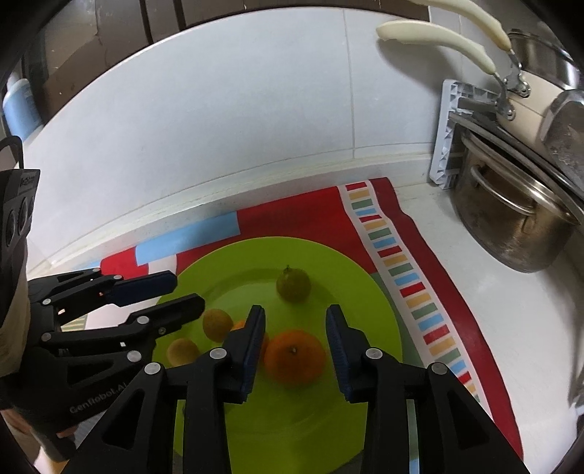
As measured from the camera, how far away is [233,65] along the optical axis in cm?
15.8

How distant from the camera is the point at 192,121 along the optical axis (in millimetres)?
191

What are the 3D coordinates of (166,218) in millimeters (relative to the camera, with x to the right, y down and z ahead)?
(-164, -41, 251)

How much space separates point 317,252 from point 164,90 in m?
0.231

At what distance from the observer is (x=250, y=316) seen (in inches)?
4.15

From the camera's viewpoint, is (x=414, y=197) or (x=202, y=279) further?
(x=414, y=197)

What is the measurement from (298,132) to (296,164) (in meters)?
0.040

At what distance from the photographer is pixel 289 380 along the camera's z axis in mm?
129

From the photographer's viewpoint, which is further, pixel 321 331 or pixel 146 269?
pixel 146 269

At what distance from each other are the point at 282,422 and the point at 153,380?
113 millimetres

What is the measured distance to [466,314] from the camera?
0.158 metres

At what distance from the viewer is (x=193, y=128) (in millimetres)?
198

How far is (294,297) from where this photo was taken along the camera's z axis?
0.612 feet

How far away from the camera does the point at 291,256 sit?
0.700ft

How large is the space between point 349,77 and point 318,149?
0.098 meters

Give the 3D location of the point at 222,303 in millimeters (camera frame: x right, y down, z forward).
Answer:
(-69, 49, 200)

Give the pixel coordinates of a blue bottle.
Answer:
[18, 105]

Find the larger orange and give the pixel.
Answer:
(295, 357)

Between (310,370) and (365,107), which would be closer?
(310,370)

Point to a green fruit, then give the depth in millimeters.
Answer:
(293, 283), 183 millimeters
